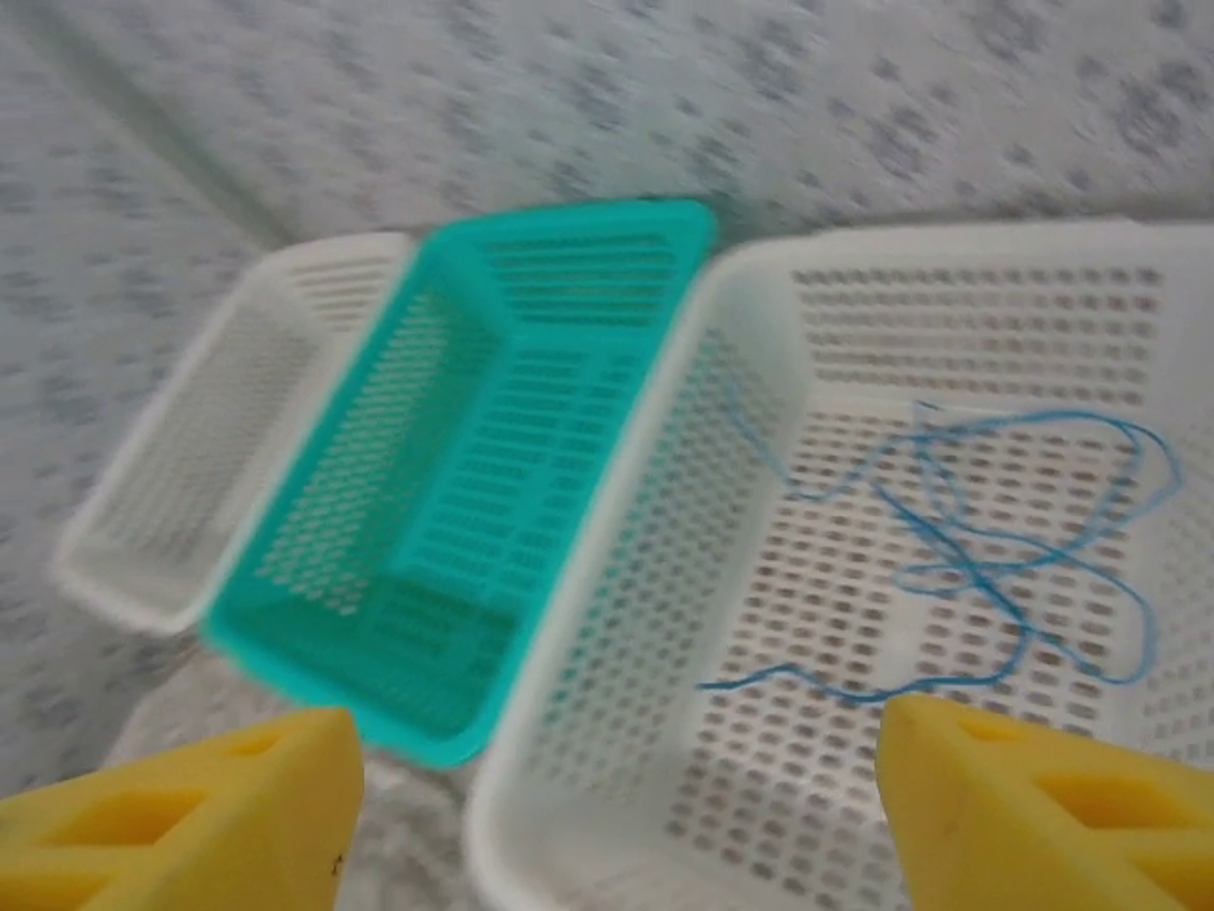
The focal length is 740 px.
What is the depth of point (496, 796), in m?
0.32
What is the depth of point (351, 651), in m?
0.50
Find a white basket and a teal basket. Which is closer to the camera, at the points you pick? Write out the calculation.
White basket: pixel (196, 465), depth ≈ 69.1 cm
Teal basket: pixel (386, 593), depth ≈ 54.6 cm
Compare the depths: 54.6 < 69.1
Closer to the camera: teal basket
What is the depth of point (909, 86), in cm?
37.9
